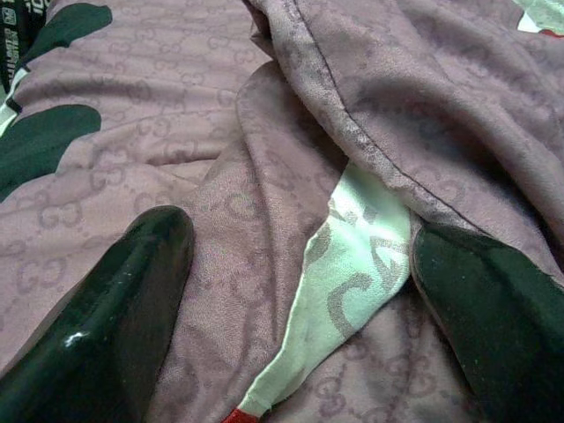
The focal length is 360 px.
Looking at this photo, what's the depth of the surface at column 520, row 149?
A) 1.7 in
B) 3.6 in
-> B
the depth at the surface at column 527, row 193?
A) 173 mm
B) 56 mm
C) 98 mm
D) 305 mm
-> C
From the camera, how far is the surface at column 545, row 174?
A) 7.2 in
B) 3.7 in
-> B
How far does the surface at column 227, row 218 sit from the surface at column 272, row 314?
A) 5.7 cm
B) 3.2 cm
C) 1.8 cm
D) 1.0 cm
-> B
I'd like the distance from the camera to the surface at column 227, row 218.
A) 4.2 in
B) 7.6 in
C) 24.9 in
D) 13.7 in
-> A
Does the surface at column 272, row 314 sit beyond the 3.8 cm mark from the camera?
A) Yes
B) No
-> A
